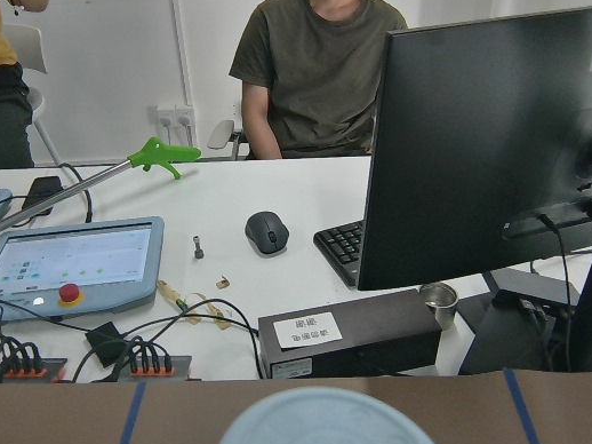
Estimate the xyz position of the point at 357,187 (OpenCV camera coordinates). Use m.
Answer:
(0.126, -0.072, 1.101)

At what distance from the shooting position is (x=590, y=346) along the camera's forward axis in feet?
2.127

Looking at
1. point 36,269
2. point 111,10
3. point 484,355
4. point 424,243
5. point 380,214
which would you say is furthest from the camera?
point 111,10

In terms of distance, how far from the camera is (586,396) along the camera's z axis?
57.9 cm

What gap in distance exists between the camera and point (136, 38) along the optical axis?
2.214 m

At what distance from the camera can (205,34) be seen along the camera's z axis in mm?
2228

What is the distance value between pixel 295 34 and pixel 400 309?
0.966 metres

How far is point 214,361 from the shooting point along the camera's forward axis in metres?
0.704

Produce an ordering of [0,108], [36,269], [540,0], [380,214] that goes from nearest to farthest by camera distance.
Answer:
[380,214]
[36,269]
[0,108]
[540,0]

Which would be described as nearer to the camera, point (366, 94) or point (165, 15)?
point (366, 94)

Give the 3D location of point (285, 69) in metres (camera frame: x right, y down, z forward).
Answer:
(-0.030, -0.422, 1.454)

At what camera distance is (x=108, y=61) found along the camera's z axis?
89.13 inches

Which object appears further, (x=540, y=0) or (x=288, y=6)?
(x=540, y=0)

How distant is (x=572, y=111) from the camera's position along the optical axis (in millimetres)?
567

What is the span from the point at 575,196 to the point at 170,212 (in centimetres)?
66.0

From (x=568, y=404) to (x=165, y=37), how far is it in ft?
6.876

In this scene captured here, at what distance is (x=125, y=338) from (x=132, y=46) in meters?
1.827

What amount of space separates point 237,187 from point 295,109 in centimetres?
48.7

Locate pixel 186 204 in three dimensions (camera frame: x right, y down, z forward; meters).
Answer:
(-0.211, -0.034, 1.009)

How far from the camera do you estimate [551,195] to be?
63.7 centimetres

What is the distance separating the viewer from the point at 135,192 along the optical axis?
1.027 metres

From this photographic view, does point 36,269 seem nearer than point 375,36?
Yes

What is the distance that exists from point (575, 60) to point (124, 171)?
0.852 meters
